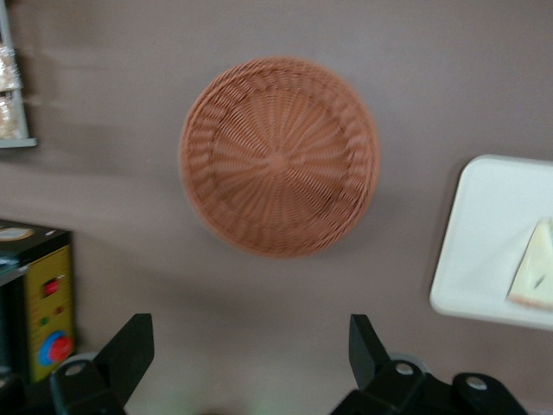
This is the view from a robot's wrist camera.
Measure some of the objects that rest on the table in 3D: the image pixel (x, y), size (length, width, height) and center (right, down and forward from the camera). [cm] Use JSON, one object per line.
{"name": "brown wicker basket", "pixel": [279, 156], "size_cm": [28.4, 28.1, 5.3], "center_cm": [0.3, -6.9, 51.6]}

